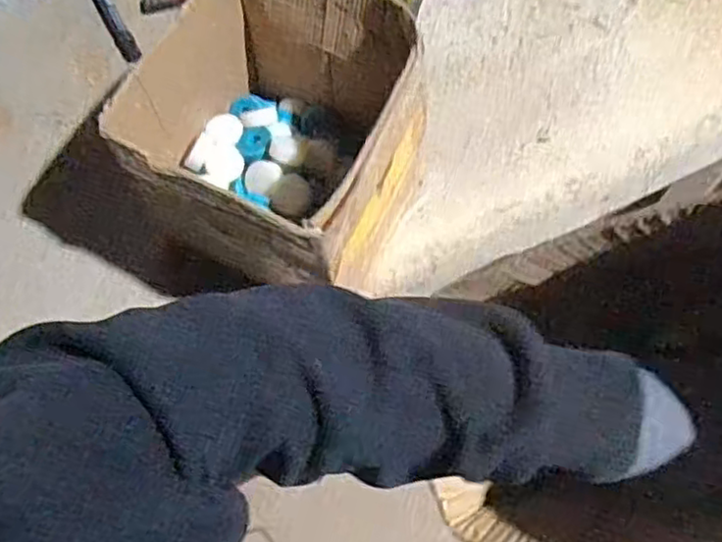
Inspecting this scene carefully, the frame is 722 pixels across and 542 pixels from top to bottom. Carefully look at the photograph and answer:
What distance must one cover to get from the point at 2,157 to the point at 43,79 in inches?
3.67

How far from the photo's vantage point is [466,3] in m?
0.729

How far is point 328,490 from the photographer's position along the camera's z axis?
1462 mm

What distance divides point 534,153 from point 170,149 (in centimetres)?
34.2

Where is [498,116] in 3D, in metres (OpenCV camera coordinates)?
(0.137, -0.154, 0.672)

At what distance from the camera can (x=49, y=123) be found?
68.6 centimetres

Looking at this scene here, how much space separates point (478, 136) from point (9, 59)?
500 millimetres

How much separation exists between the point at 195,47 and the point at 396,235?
23.9cm

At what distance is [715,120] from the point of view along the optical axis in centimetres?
67.0

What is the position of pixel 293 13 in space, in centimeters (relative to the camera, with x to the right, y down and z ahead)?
(-5.6, -21.5, 55.7)

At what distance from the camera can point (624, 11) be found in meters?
0.716

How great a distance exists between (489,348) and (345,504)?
120.7 cm

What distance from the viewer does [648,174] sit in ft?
2.168

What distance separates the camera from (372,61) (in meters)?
0.551

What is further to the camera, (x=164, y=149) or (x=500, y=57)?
(x=500, y=57)

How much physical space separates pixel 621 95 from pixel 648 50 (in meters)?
0.064

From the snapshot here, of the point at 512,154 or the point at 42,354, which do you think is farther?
the point at 512,154

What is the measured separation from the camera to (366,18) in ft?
1.751

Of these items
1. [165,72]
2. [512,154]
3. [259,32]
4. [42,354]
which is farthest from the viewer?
[512,154]

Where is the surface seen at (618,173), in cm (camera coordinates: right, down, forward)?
(24.5, -9.4, 64.9)

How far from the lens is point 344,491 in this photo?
146.5 centimetres

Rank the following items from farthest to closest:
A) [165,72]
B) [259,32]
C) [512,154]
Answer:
[512,154], [259,32], [165,72]

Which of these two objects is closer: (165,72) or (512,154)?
(165,72)
